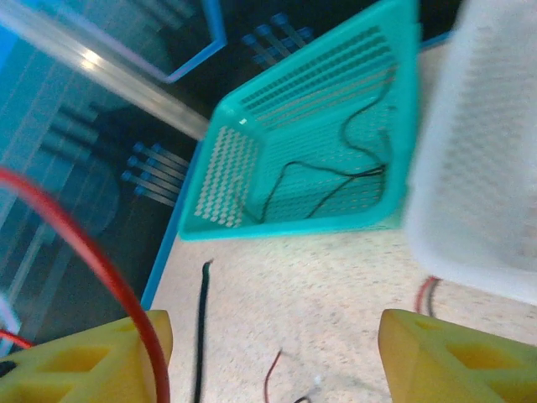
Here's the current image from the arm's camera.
Should the robot shift its gripper right or left to close the space between the gripper and the teal basket at (308, 146)?
Options: right | left
right
For the white basket at (472, 214) to end up at the teal basket at (308, 146), does it shift right or left?
Options: right | left
left
Camera-relative depth: does the teal basket at (308, 146) move closer or farther to get to the white basket at (472, 214)?
Options: farther | closer
closer
